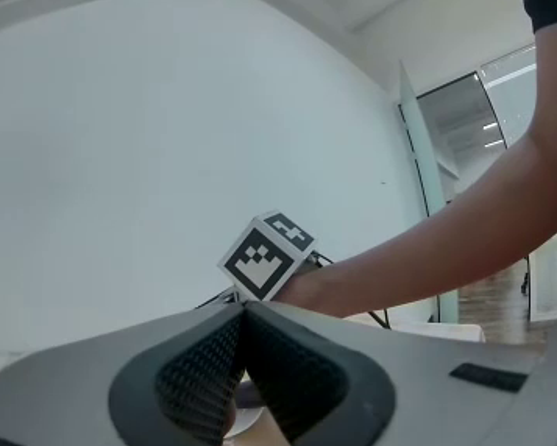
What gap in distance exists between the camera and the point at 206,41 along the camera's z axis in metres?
0.738

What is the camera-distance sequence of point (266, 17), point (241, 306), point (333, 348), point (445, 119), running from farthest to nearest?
point (445, 119)
point (266, 17)
point (241, 306)
point (333, 348)

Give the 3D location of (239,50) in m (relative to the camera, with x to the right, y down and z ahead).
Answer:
(-0.156, -0.752, 0.848)

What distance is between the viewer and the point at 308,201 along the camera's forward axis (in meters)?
0.994

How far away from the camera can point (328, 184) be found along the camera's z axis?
1110mm

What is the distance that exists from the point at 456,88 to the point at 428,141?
1520 millimetres

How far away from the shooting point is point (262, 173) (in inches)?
33.41

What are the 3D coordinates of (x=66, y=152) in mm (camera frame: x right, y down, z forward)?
(-525, -159, 428)

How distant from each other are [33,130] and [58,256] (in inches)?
12.82

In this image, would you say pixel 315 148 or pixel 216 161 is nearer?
pixel 216 161

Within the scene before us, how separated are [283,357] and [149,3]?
111.3 cm

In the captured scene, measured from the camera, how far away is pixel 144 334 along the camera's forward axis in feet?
0.231

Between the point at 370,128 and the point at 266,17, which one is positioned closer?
the point at 266,17

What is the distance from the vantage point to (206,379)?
8.0cm

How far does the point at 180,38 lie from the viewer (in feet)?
2.161

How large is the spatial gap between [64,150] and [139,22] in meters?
0.552

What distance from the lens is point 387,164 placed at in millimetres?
1632

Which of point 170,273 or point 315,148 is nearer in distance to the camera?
point 170,273

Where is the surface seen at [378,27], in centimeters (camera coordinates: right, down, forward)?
(138.5, -244.1, 232.2)

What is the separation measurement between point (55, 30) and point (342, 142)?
1.373m

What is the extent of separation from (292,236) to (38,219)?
0.576 metres

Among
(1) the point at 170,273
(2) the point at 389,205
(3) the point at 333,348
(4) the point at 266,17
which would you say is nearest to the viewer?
(3) the point at 333,348

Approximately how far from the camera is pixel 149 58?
1.899 ft
